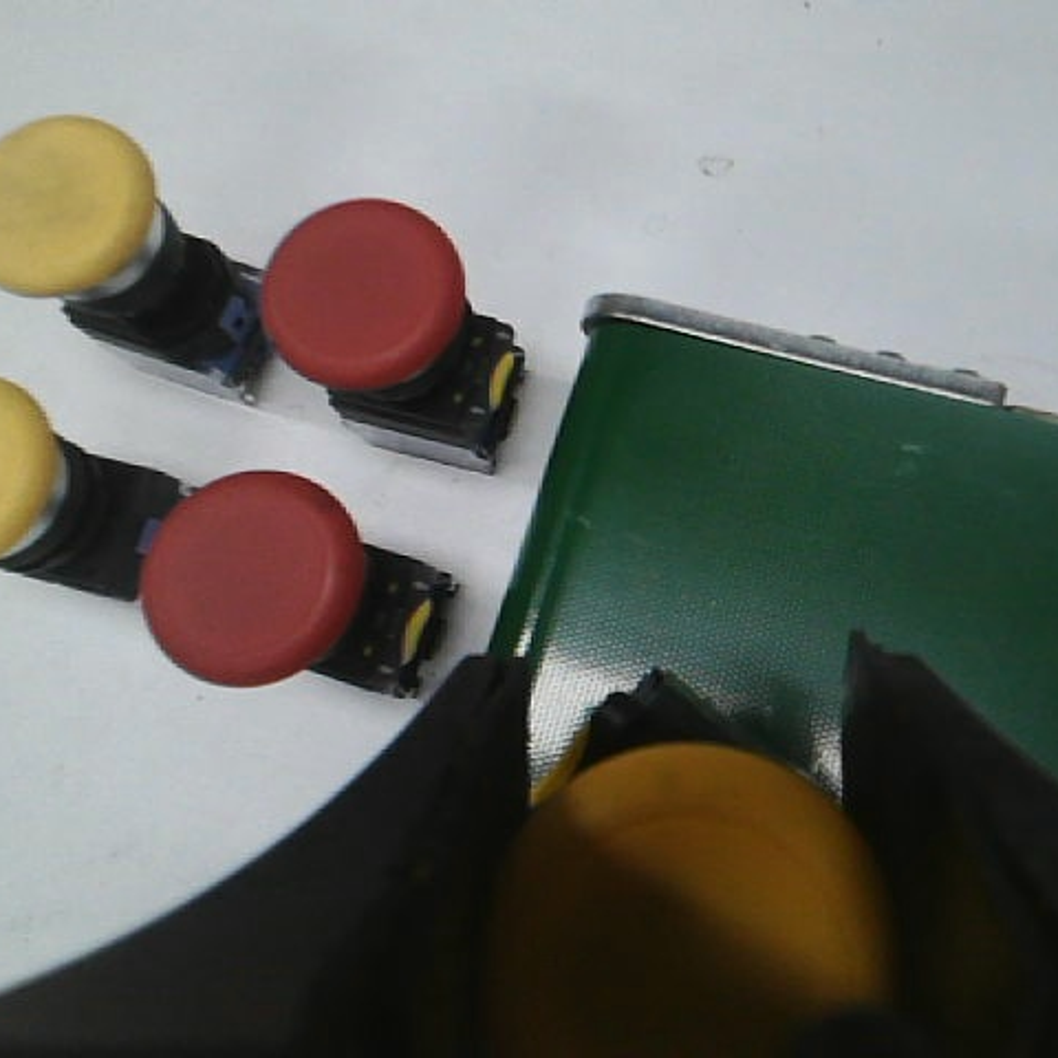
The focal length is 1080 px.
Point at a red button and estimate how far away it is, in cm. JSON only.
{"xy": [256, 563], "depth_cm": 18.7}
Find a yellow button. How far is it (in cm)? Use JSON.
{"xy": [67, 192], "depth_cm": 20.6}
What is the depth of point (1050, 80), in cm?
29.2
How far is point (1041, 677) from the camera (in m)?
0.185
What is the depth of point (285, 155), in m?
0.291
